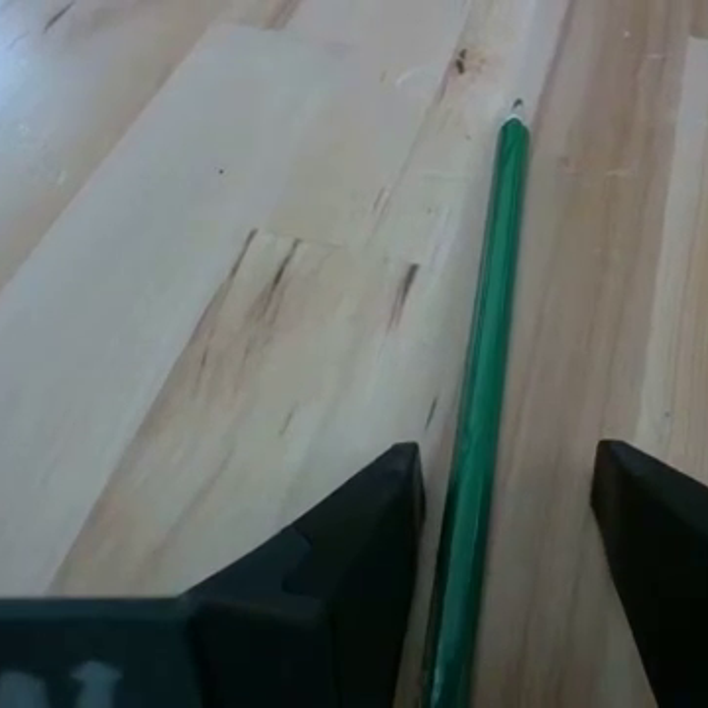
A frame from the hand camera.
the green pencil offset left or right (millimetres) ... 7 left
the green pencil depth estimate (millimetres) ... 97
